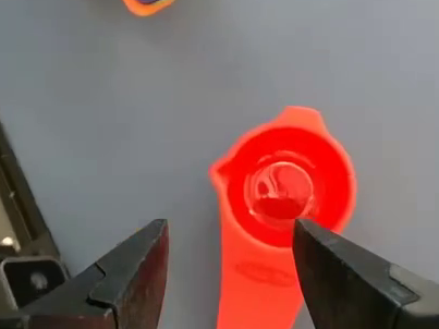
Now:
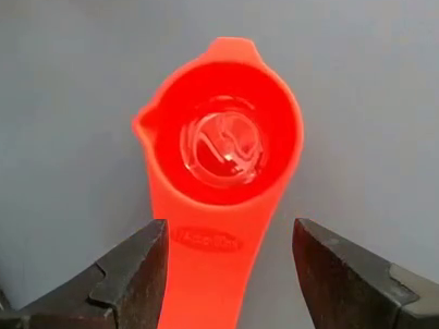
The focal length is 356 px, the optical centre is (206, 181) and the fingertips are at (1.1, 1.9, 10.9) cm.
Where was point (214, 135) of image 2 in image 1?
[275, 184]
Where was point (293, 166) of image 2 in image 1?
[346, 218]
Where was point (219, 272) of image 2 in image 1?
[276, 306]
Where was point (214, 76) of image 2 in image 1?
[281, 138]
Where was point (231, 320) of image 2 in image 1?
out of view
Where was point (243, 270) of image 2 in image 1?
[295, 303]
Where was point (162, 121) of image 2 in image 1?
[235, 171]
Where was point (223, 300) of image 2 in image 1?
[275, 326]
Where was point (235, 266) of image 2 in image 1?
[288, 299]
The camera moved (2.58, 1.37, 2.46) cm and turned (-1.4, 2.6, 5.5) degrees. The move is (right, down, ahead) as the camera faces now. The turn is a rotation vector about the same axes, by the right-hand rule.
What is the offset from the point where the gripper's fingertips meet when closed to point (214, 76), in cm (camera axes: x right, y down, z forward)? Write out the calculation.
Same point in image 1: (281, 138)
Lens distortion: small
Corrected for the turn = (281, 138) rotated by (1.4, -2.6, -5.5) degrees = (260, 123)
Shift in y = 123 − 76 = 47 px
Pixels from centre = 123 − 181 = -58 px
Depth = (focal length × move down − pixels from centre × move ahead) ÷ shift = (356 × 1.37 − (-58) × 2.46) ÷ 47 = (487.72 − (-142.68)) ÷ 47 = 630.4 ÷ 47 = 13.4 cm
Right of the camera = (x − centre x) × depth ÷ focal length = (214 − 206) × 13.4 ÷ 356 = 0.3 cm
Down from the camera = (y − centre y) × depth ÷ focal length = (76 − 181) × 13.4 ÷ 356 = -4.0 cm
From the fingertips = (right, down, depth) − fingertips = (0.3, -4.0, 13.4) − (1.1, 1.9, 10.9) = (-0.8, -5.9, 2.5) cm
Would closing now pinch that exact spot? no
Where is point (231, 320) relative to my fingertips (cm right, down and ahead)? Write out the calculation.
Same point in image 1: out of view, so can't triangulate
Depth ≈ 13.9 cm
Right of the camera = (x − centre x) × depth ÷ focal length = (231 − 206) × 13.9 ÷ 356 = 1.0 cm
Down from the camera = (y − centre y) × depth ÷ focal length = (320 − 181) × 13.9 ÷ 356 = 5.4 cm
From the fingertips = (right, down, depth) − fingertips = (1.0, 5.4, 13.9) − (1.1, 1.9, 10.9) = (-0.1, 3.5, 3.0) cm
Would closing now pinch that exact spot? no
